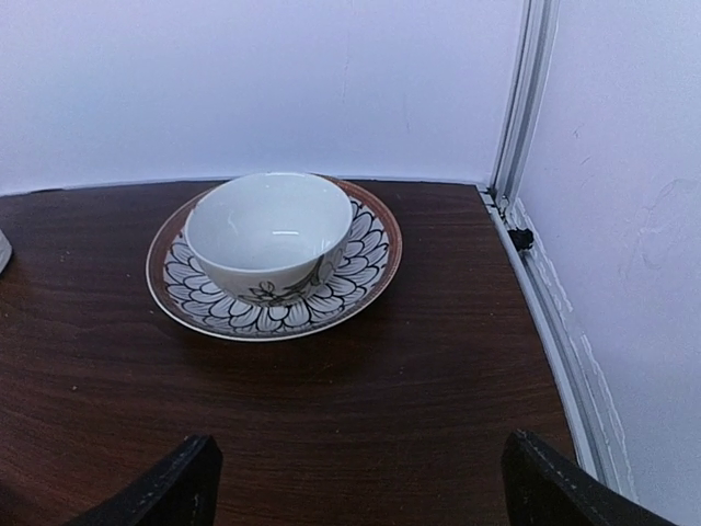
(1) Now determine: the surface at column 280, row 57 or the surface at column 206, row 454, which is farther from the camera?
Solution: The surface at column 280, row 57.
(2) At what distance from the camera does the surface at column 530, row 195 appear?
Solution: Approximately 0.414 m.
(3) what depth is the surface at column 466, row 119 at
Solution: Approximately 0.414 m.
